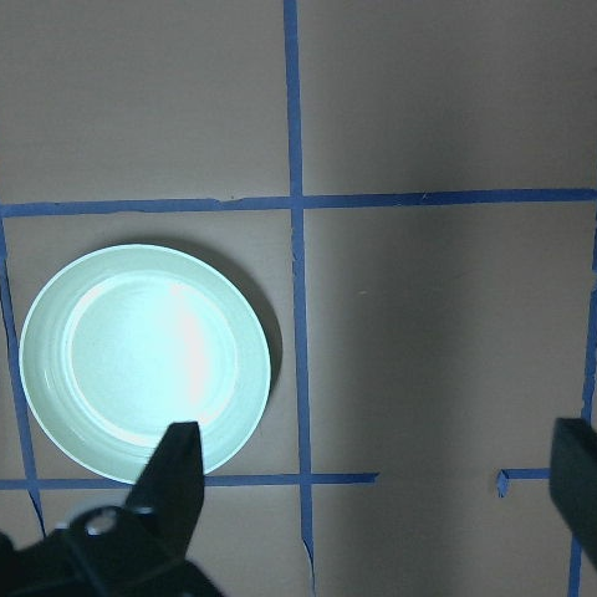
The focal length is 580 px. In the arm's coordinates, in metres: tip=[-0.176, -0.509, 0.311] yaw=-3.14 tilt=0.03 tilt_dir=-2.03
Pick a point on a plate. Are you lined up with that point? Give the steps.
Plate: pixel (142, 341)
Spot straight below the gripper: (351, 275)
Offset right in the image ≈ -0.170 m
Offset up in the image ≈ -0.051 m
Image right, in the arm's axes = (cos(yaw), sin(yaw)) = (cos(-3.14), sin(-3.14)) = (-1.000, -0.002)
Image up, in the arm's axes = (-sin(yaw), cos(yaw)) = (0.002, -1.000)
Move = offset right × image right + offset up × image up = -0.170 × (-1.000, -0.002) + (-0.051) × (0.002, -1.000) = (0.170, 0.051) m
New position = tip + move = (-0.176, -0.509) + (0.170, 0.051) = (-0.006, -0.458) m
Distance to move = √(0.170² + 0.051²) = 0.177 m
Lined up (within 0.02 m)? 0.177 ≥ 0.02, so no
